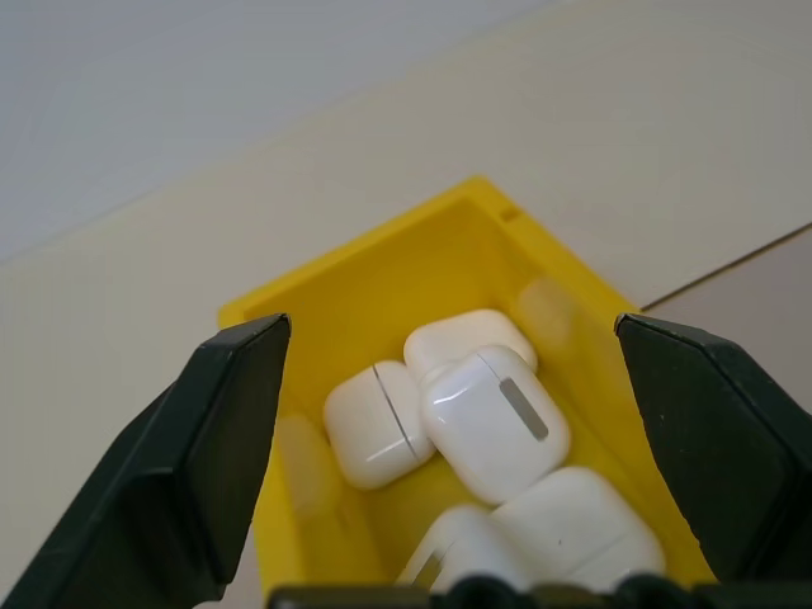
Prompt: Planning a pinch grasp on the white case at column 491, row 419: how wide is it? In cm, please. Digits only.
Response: 4.2

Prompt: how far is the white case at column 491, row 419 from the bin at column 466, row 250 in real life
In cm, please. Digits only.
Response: 7.1

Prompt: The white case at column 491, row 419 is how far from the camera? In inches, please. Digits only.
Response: 6.7

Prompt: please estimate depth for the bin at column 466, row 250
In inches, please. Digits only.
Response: 8.1

